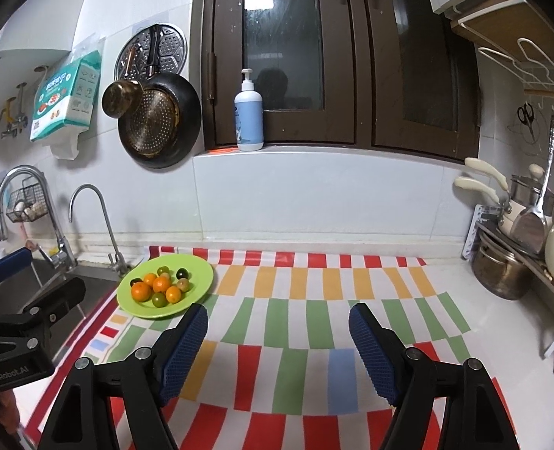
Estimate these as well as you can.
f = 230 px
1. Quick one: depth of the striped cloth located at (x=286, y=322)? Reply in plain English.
The z-distance from the camera to the striped cloth located at (x=286, y=322) is 0.359 metres.
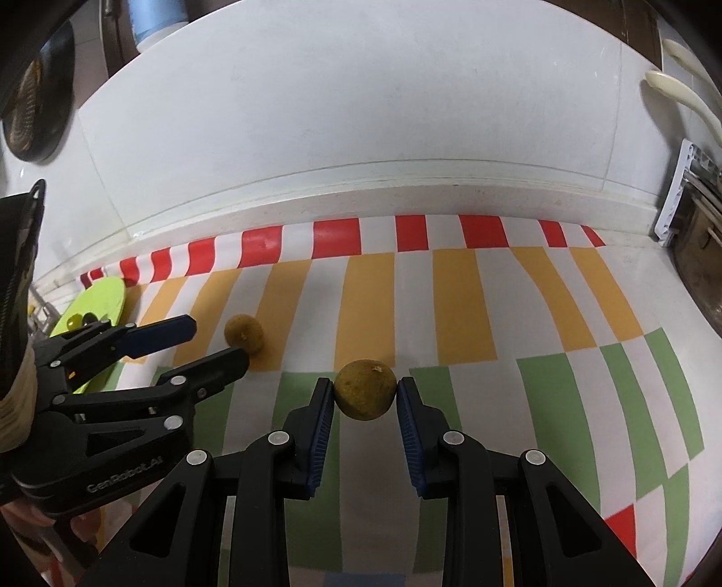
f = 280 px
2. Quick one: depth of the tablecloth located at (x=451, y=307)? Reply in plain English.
The z-distance from the camera to the tablecloth located at (x=451, y=307) is 0.183 metres.
